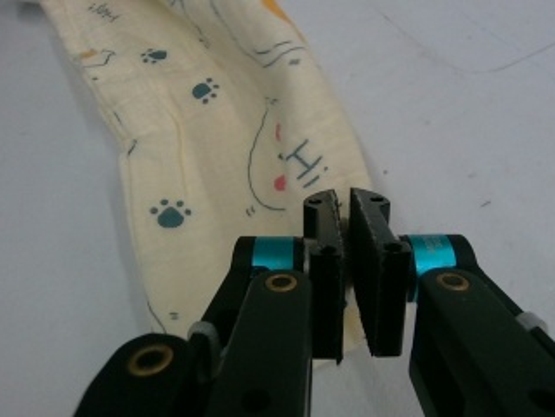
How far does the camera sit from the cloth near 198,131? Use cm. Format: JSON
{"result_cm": 19.3}
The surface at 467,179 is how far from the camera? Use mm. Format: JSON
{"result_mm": 161}
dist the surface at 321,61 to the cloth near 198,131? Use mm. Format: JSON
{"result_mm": 80}
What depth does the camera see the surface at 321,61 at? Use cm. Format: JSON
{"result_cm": 21.0}
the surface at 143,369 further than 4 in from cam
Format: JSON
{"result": false}
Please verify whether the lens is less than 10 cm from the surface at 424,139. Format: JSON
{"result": false}
